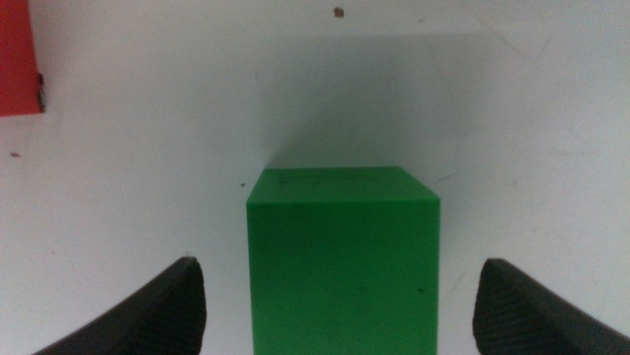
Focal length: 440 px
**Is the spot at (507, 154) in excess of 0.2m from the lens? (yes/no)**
No.

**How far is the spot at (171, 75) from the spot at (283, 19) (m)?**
0.043m.

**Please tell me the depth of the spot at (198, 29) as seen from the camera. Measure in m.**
0.151m.

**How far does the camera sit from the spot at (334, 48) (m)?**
0.153m.

